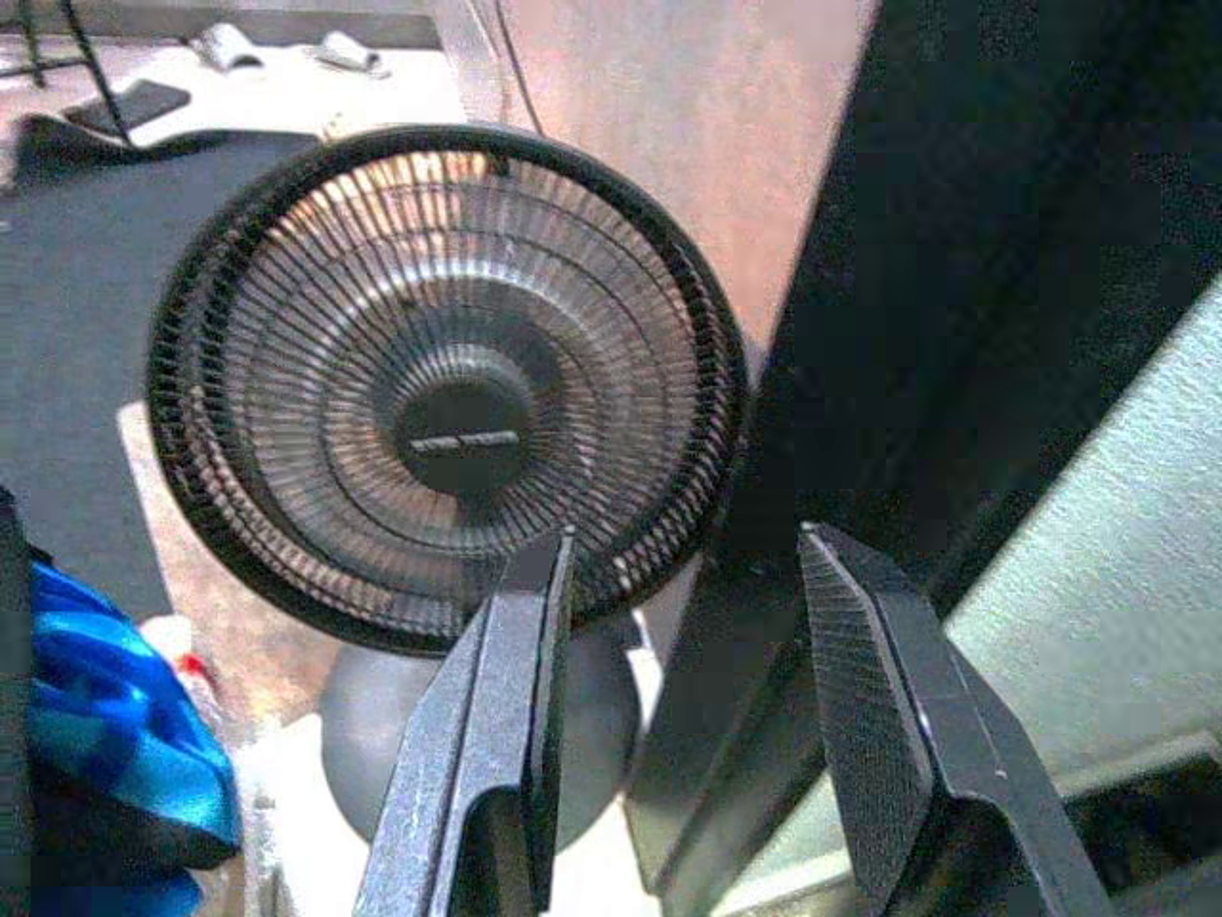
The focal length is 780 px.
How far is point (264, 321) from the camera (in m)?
0.430
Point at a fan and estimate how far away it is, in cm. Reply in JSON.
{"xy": [451, 383], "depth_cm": 45.9}
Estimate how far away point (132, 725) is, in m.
0.278
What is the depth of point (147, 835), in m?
0.276
